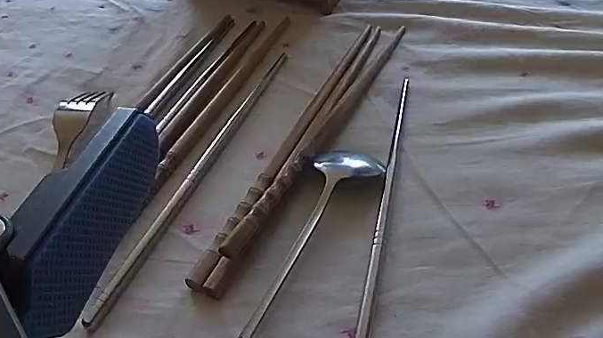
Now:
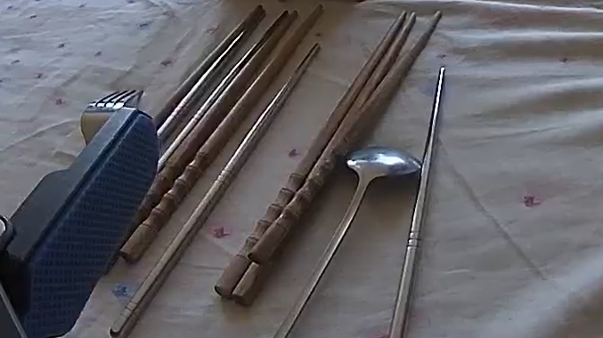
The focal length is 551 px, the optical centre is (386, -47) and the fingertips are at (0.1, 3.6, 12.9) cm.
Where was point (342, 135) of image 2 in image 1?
[309, 139]
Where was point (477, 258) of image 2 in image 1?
[440, 256]
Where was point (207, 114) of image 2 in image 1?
[176, 116]
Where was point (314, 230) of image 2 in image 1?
[281, 228]
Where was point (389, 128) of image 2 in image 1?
[354, 134]
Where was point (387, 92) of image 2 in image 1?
[353, 100]
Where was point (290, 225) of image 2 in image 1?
[259, 222]
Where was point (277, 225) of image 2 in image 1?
[246, 222]
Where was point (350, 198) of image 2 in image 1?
[317, 198]
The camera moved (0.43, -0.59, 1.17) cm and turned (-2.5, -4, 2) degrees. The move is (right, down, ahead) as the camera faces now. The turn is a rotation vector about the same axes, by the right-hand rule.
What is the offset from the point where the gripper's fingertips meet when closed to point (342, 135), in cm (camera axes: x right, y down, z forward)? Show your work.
In image 1: (309, 139)
Lens distortion: too large to triangulate
Depth by eye ≈ 25.4 cm
Right of the camera ≈ -2.1 cm
Down from the camera ≈ 8.8 cm
From the fingertips = (right, down, depth) - fingertips = (-2.1, 8.8, 25.4) - (0.1, 3.6, 12.9) = (-2.2, 5.2, 12.5) cm
Would closing now pinch that exact spot? no
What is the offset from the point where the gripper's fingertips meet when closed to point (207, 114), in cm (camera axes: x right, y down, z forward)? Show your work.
In image 1: (176, 116)
Lens distortion: too large to triangulate
Depth by eye ≈ 27.5 cm
Right of the camera ≈ -9.6 cm
Down from the camera ≈ 8.6 cm
From the fingertips = (right, down, depth) - fingertips = (-9.6, 8.6, 27.5) - (0.1, 3.6, 12.9) = (-9.7, 5.0, 14.6) cm
Would closing now pinch that exact spot? no
